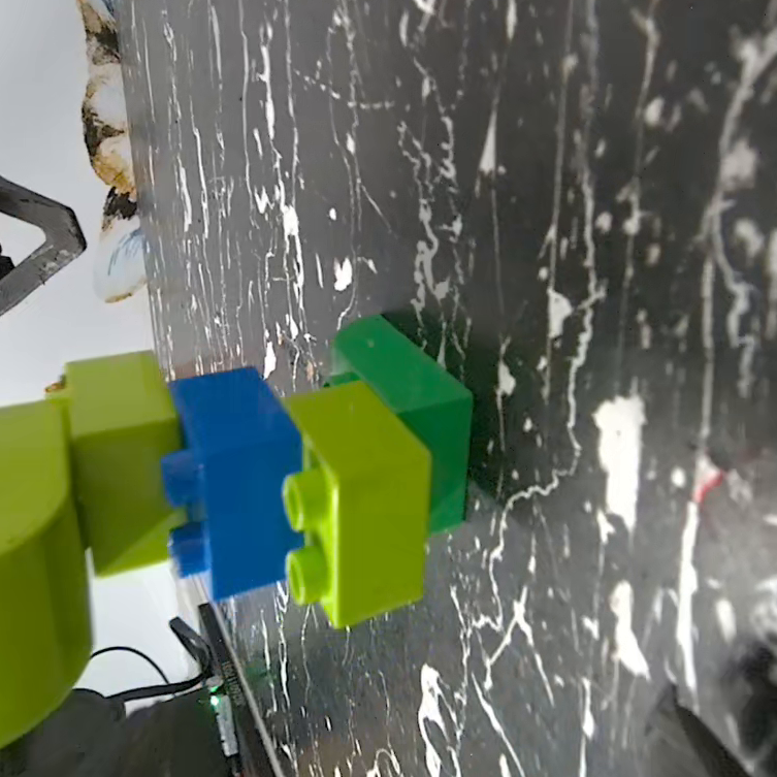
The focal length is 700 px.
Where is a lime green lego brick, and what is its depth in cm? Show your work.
Pixel: (360, 491)
Edges: (284, 504), (429, 506)
Size in pixels = sqrt((429 - 284)^2 + (506 - 504)^2) = 145 px
Actual size: about 2.7 cm
Distance = focal length * actual size / size in pixels = 700 * 2.7 / 145 = 13.0 cm
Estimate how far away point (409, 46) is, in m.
0.152
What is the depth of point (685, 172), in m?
0.091
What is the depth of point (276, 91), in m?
0.235
